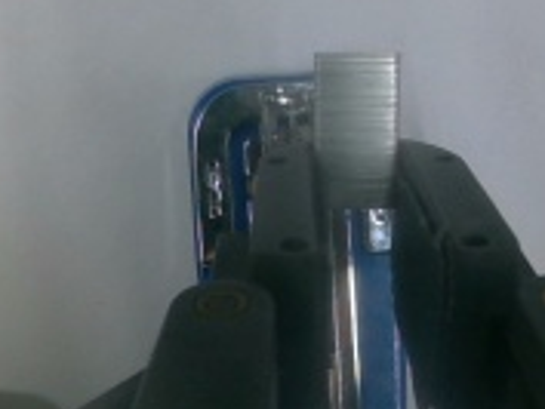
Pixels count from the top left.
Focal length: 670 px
Tell me which of the surface at (47, 213) and the surface at (500, 235) sits nearer to the lens.
The surface at (500, 235) is closer.
Tell me which of the surface at (358, 146) and the surface at (133, 207) sits nearer to the lens.
The surface at (358, 146) is closer.
Tell me which of the surface at (207, 339) and the surface at (56, 29) sits nearer to the lens.
The surface at (207, 339) is closer.
